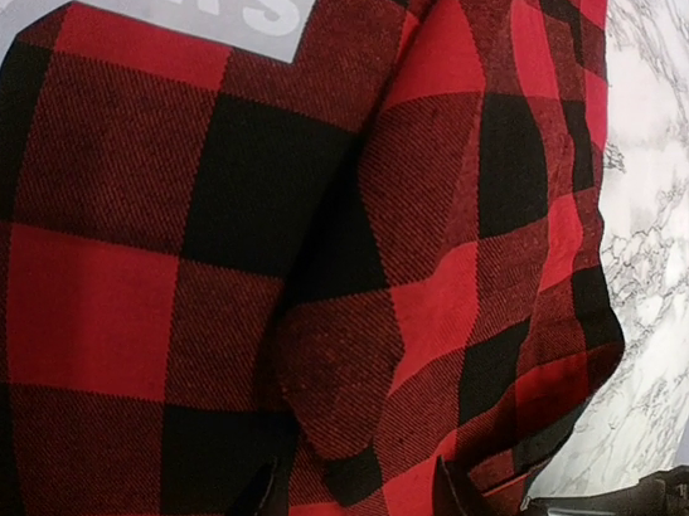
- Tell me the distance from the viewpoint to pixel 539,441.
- Looks like 5.9 inches.
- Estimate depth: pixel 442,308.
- 4.3 inches.
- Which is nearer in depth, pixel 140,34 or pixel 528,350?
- Pixel 140,34 is in front.
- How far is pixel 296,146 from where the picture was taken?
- About 3.6 inches from the camera.
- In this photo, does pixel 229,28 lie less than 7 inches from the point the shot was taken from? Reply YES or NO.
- YES
